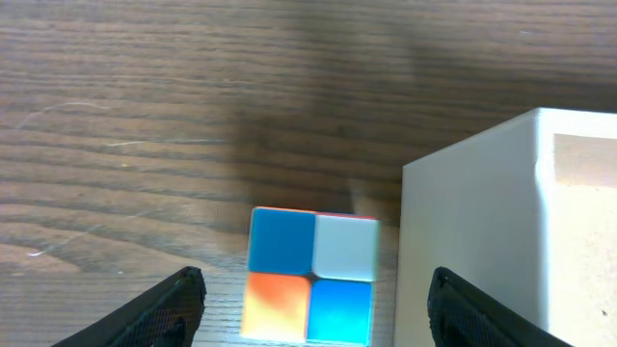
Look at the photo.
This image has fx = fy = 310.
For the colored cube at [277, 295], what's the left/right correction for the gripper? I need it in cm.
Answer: left: 1.2 cm
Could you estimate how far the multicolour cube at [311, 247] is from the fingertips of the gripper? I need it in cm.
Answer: 2.7 cm
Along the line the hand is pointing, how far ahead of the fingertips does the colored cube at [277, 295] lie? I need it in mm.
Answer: 16 mm
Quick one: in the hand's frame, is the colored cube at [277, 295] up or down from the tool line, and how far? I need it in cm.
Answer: down: 2.1 cm
